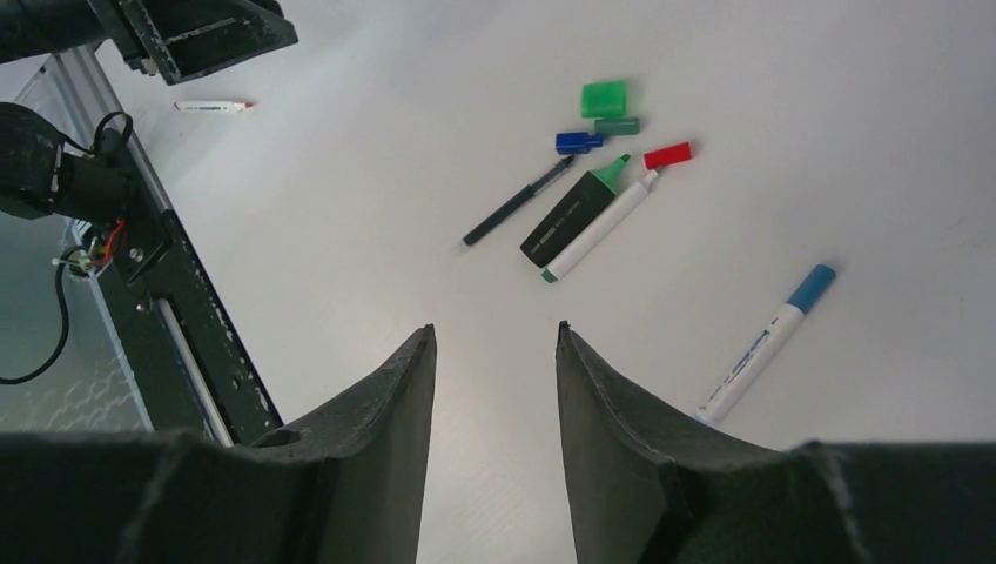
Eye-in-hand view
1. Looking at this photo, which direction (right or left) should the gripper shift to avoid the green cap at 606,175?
left
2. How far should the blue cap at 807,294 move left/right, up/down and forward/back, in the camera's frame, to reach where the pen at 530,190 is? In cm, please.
left by 16 centimeters; up by 7 centimeters; forward by 8 centimeters
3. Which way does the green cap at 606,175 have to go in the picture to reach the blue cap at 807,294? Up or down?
down
